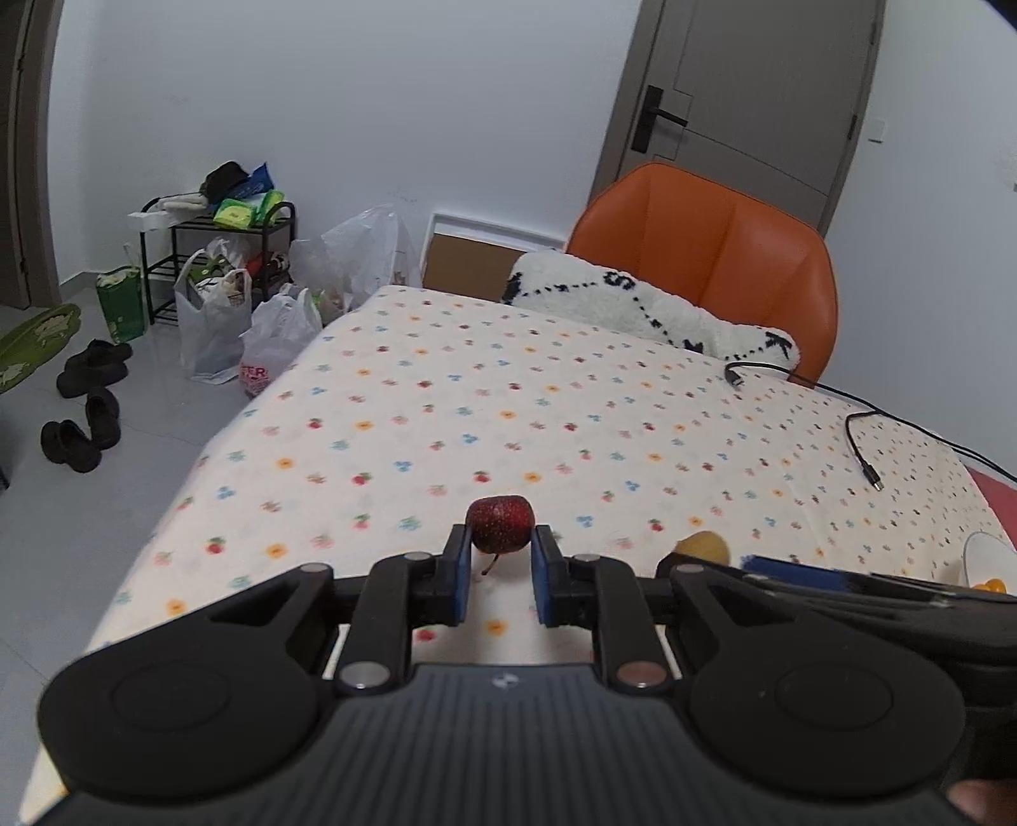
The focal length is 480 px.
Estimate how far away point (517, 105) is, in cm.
123.6
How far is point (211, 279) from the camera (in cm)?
121.4
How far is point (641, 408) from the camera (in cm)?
30.5
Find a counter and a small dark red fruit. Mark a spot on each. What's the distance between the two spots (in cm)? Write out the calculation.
Counter: pixel (444, 406), depth: about 26.0 cm
Small dark red fruit: pixel (500, 524), depth: about 15.5 cm
Offset across the image: about 5.4 cm
Depth offset = 26.0 - 15.5 = 10.5 cm
Straight-line distance = sqrt(offset across the image^2 + depth offset^2) = sqrt(5.4^2 + 10.5^2) = 11.8 cm
